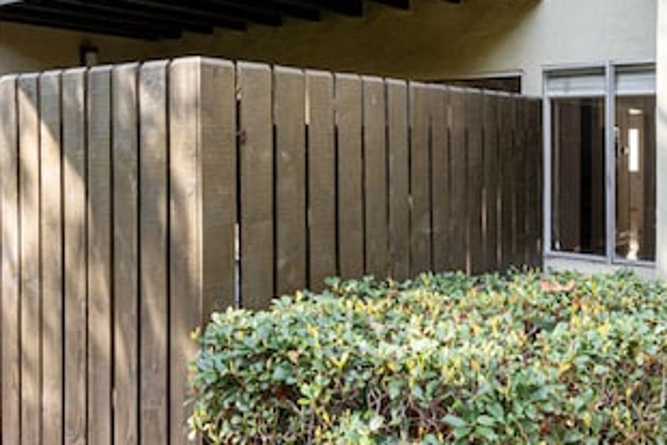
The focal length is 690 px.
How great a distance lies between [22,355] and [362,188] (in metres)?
1.71

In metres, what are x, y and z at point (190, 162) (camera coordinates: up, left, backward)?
(0.22, 0.48, -2.53)

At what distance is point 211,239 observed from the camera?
256 centimetres

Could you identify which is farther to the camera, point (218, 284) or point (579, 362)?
point (218, 284)

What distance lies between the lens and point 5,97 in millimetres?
3413

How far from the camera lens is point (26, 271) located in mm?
3372

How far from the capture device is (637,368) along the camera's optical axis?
231 cm

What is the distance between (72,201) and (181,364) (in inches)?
36.1

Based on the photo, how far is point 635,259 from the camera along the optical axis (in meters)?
4.37

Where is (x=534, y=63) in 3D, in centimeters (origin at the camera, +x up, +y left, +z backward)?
(114, -144, -469)

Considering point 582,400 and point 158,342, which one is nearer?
point 582,400

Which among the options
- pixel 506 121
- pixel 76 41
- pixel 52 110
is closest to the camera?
pixel 52 110

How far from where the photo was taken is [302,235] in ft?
9.40

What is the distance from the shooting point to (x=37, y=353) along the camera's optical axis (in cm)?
333

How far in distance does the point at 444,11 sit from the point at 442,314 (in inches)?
134

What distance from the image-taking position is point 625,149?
435cm

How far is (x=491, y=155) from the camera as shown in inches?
158

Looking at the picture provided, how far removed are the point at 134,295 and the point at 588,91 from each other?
319 cm

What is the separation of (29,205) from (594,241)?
336 cm

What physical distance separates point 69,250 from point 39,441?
89 cm

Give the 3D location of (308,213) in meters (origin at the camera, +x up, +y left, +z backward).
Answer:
(0.04, 0.09, -2.89)

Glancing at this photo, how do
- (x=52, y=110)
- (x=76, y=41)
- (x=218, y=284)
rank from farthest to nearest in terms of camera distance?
(x=76, y=41)
(x=52, y=110)
(x=218, y=284)

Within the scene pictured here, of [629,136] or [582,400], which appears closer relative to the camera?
[582,400]
